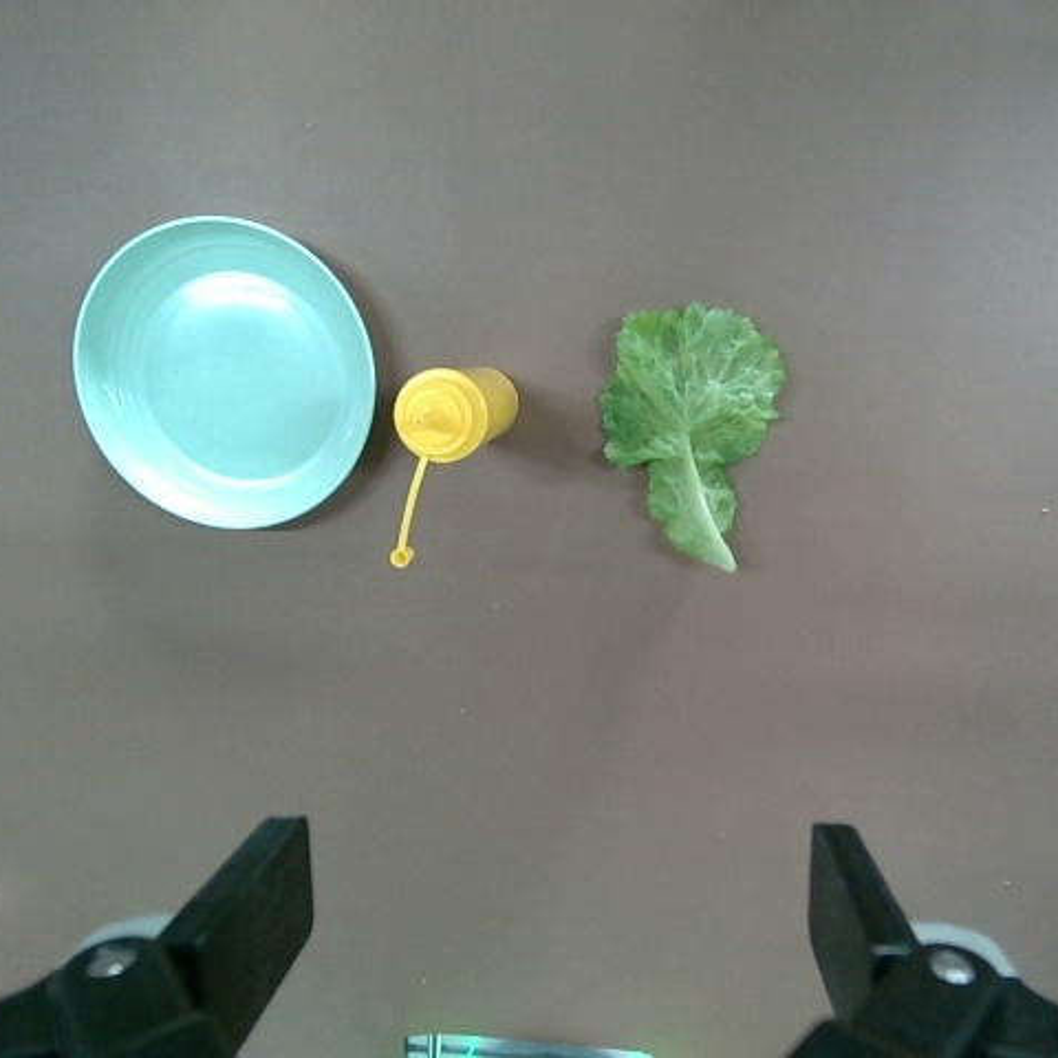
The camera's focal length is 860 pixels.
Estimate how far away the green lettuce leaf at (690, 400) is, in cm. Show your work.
True size ≈ 14.1 cm
Opposite edges: (657, 519), (716, 308)
Size in pixels = √((716 − 657)² + (519 − 308)²) = 219 px
Depth = focal length × true size / size in pixels = 860 × 14.1 / 219 = 55.4 cm
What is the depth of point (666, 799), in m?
0.626
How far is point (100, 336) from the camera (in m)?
0.551
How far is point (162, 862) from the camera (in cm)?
65.3
